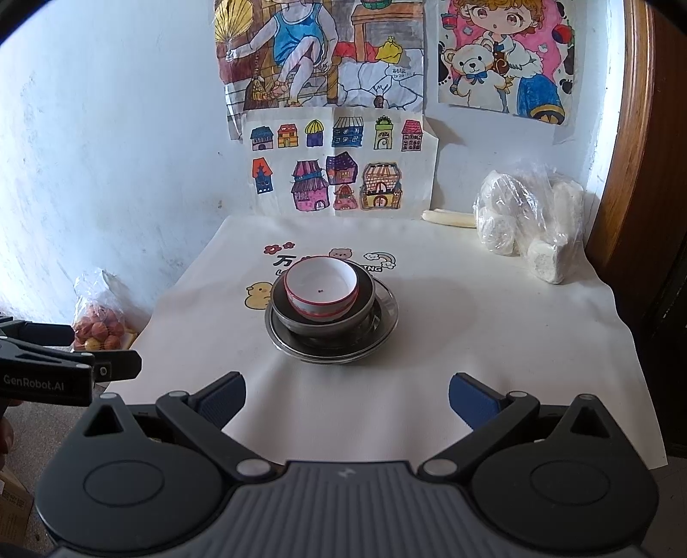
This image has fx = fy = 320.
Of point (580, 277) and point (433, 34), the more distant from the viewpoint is point (580, 277).
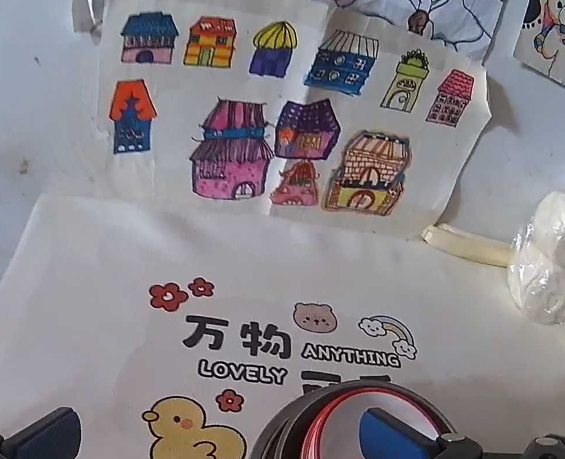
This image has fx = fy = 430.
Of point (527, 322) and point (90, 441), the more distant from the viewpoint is point (527, 322).
